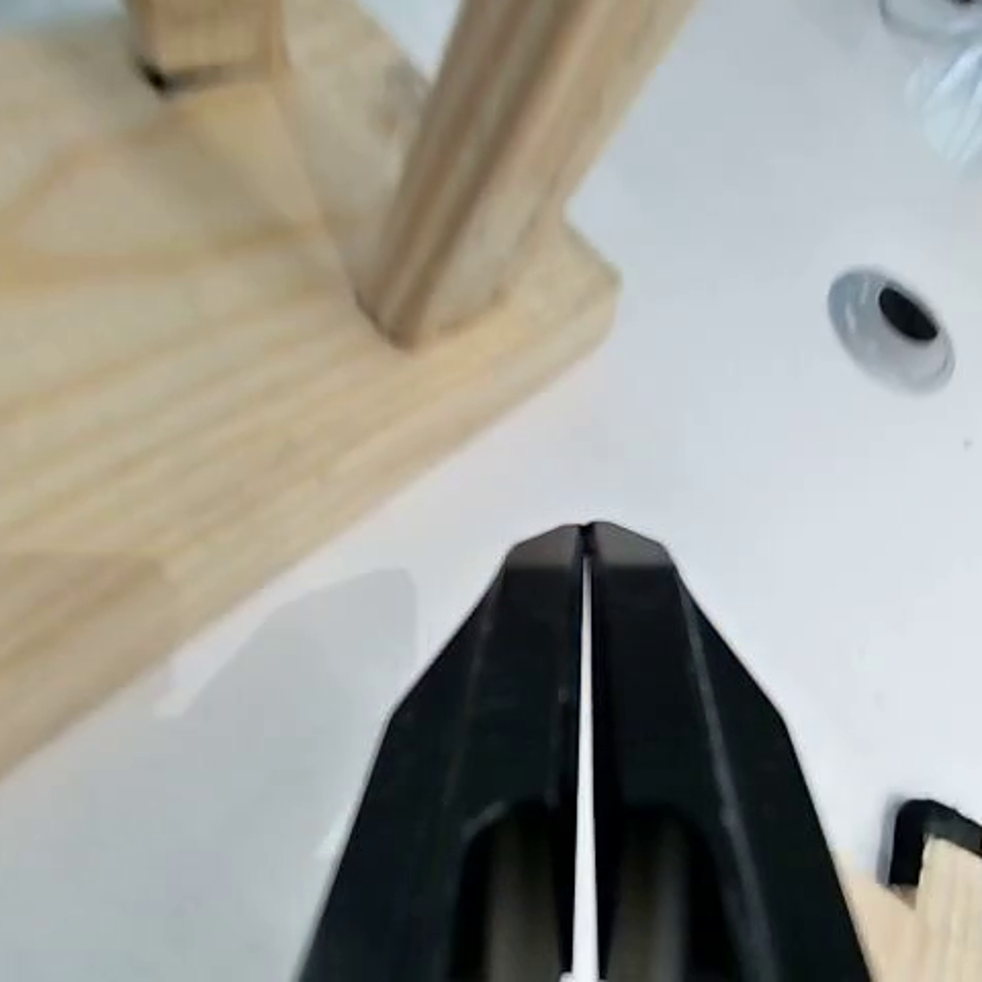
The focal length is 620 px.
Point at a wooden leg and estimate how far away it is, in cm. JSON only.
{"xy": [539, 82], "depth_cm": 9.2}
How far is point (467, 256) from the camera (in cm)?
12.2
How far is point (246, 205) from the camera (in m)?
0.147
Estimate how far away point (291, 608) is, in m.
0.138
